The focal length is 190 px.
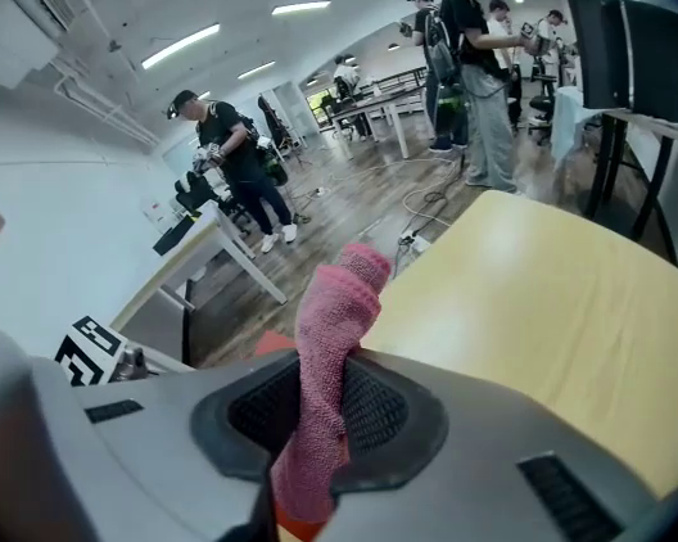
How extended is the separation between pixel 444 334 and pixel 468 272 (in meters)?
0.09

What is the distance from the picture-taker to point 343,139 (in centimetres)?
264.7

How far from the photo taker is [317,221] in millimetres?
1977

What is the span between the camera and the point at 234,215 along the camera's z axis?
293.3cm

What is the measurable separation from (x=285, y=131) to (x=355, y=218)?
2904mm

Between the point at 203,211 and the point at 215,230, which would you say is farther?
the point at 203,211

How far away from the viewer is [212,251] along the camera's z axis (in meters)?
1.77

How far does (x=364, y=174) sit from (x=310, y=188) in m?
0.87

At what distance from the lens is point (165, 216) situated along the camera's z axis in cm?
223.9

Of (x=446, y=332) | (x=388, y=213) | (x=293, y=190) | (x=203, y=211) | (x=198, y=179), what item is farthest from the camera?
(x=293, y=190)

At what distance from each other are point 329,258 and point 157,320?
157.7 centimetres

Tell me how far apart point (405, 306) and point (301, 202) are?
252.3 cm

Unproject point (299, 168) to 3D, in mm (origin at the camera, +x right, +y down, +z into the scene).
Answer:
(-824, -2172, 3726)

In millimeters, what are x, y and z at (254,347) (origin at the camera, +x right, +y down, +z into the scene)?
(-572, 540, 1243)

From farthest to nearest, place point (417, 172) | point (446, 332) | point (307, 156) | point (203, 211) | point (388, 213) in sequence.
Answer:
point (307, 156) > point (417, 172) > point (388, 213) > point (203, 211) > point (446, 332)

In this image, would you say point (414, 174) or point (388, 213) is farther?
point (414, 174)

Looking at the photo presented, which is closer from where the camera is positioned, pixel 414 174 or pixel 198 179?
pixel 414 174

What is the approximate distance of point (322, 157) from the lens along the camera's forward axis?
3.61 metres

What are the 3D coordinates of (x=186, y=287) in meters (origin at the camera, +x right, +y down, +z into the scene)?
(-1.955, 0.254, 2.102)

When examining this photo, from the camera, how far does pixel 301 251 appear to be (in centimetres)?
174.1

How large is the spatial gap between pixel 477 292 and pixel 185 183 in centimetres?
310.9

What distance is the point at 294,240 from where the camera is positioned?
6.259ft

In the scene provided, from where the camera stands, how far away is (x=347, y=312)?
0.09 m
